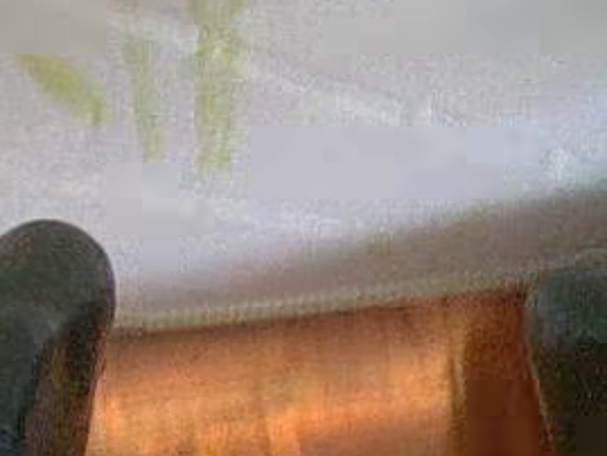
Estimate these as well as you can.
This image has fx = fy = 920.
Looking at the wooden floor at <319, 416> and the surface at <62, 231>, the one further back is the wooden floor at <319, 416>.
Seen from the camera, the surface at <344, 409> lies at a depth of 67.6 centimeters.
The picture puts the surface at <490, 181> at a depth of 41.6 centimeters.
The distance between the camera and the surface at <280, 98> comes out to 27.8 centimeters.
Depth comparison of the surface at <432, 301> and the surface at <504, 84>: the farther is the surface at <432, 301>.
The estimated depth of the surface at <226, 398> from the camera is 66.8 centimeters.
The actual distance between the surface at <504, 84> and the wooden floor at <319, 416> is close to 42.0 centimeters.
